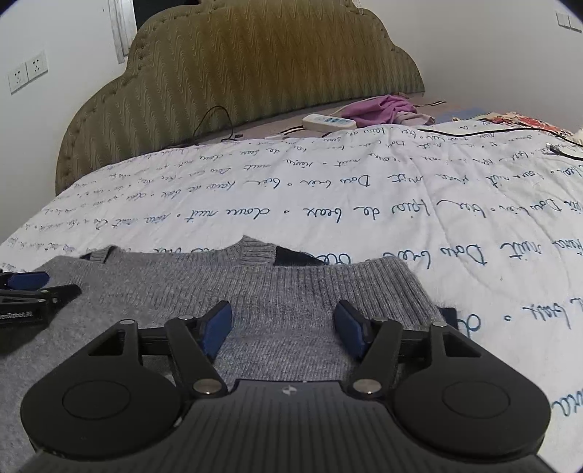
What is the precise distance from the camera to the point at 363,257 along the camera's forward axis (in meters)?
0.176

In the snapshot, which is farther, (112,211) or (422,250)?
(112,211)

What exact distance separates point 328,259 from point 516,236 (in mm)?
156

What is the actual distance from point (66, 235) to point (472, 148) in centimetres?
61.6

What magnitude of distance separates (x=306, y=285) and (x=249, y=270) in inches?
1.41

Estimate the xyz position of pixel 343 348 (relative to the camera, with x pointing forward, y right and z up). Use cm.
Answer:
(10.5, 2.2, -4.3)

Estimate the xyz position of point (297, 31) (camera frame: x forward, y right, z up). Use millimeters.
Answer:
(864, 32, 883)

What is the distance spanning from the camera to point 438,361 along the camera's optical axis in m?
0.061

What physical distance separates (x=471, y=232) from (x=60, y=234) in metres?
0.520

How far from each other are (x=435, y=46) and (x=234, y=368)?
197.9 cm

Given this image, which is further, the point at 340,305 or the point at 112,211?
the point at 112,211

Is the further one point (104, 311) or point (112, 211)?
point (112, 211)

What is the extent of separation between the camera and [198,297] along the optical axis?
5.59 inches

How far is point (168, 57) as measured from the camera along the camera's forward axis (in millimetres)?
675

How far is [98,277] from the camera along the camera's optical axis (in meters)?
0.191

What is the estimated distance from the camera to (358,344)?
89 mm

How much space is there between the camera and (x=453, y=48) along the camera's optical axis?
1.111 meters

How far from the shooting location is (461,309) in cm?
12.5

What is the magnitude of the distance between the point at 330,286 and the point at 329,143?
32.3cm

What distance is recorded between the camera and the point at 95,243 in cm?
26.6

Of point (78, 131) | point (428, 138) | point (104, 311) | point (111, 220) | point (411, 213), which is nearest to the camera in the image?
point (104, 311)

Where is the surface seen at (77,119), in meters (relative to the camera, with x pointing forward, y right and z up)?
(0.596, -0.676, 0.402)

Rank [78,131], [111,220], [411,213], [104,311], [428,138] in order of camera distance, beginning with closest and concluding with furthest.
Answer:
[104,311]
[411,213]
[111,220]
[428,138]
[78,131]
